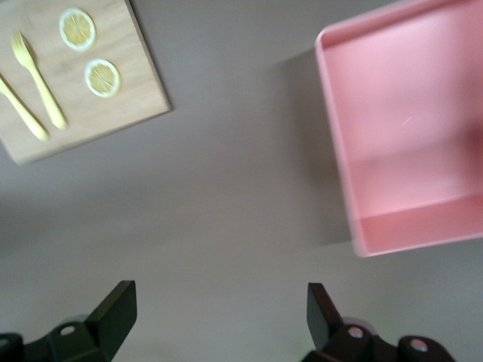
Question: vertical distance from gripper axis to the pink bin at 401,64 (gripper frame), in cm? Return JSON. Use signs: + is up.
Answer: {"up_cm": 20.3}

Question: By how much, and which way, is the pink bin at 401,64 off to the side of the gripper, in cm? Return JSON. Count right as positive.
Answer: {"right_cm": 25.0}

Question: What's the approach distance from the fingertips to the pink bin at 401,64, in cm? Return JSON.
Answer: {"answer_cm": 29.1}

